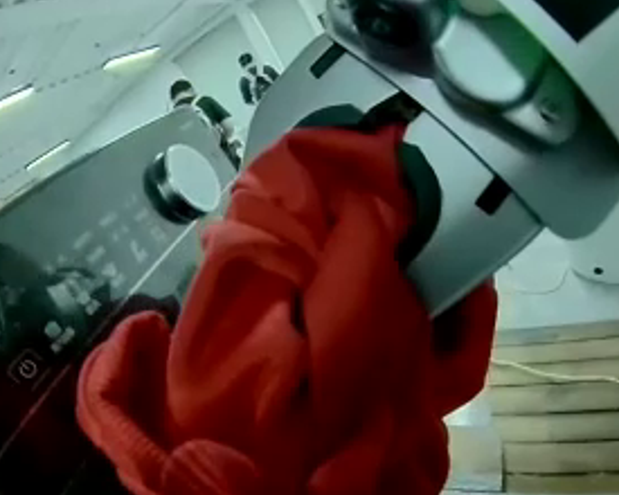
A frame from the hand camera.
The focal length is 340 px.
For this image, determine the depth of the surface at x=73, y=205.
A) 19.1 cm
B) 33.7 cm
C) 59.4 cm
A
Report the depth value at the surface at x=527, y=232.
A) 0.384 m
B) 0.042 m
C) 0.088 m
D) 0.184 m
C
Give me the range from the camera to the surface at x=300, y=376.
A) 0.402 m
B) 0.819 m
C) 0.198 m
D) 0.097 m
D
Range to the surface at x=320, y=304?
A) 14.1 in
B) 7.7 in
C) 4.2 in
C
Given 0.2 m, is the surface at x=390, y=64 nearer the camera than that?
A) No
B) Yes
B
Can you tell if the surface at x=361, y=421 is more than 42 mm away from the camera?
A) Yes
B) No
A
